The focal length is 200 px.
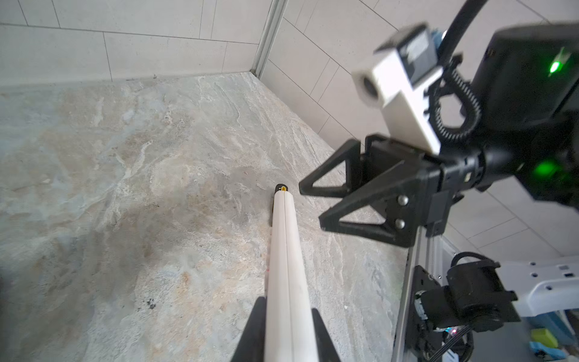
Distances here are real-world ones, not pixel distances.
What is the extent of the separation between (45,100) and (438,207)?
55.9 centimetres

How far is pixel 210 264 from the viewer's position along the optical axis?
0.979 feet

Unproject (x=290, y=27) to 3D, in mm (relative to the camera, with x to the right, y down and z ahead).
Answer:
(35, -495, 649)

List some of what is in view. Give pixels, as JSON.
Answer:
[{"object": "long white remote control", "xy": [285, 250]}]

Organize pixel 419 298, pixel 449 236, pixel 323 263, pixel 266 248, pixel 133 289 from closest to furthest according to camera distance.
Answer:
pixel 133 289 → pixel 266 248 → pixel 323 263 → pixel 419 298 → pixel 449 236

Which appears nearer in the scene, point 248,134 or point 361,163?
point 361,163

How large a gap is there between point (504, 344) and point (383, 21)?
79.4cm

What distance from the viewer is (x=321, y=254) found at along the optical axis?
39.9 centimetres

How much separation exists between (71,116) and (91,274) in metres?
0.261

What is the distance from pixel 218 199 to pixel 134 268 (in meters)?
0.154

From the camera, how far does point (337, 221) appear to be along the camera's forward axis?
0.172 metres

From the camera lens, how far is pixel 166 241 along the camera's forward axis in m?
0.290

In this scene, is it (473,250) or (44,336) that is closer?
(44,336)

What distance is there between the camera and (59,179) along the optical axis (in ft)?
0.906

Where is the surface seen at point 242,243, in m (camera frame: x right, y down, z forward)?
(-0.062, 0.080, 0.338)

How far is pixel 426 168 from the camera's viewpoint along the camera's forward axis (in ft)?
0.496

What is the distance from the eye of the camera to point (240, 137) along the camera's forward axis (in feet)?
1.605

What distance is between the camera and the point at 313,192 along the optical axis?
224 millimetres
